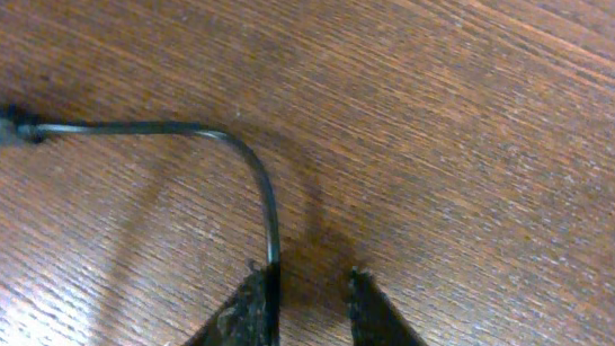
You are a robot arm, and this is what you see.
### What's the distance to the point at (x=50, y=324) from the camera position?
Looks like 107 mm.

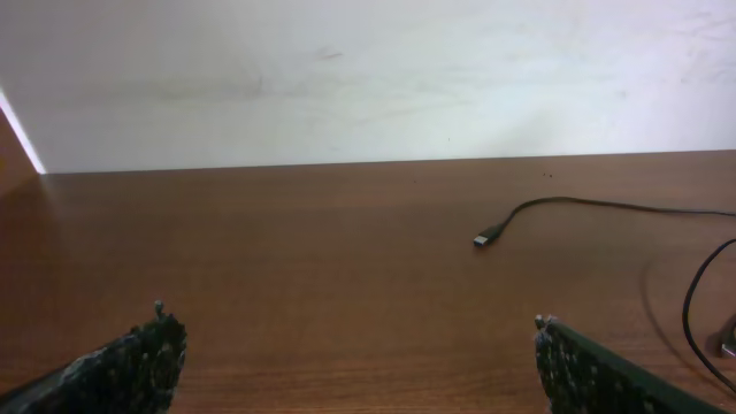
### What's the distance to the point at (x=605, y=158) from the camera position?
Looks like 606 mm.

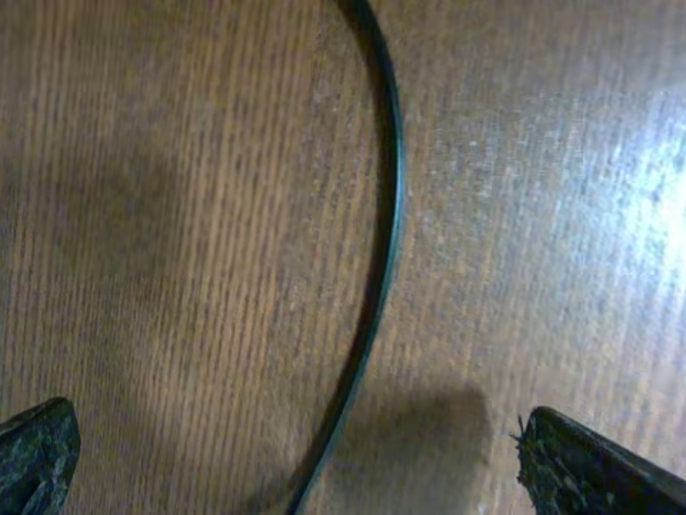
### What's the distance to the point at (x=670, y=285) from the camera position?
Looks like 106 mm.

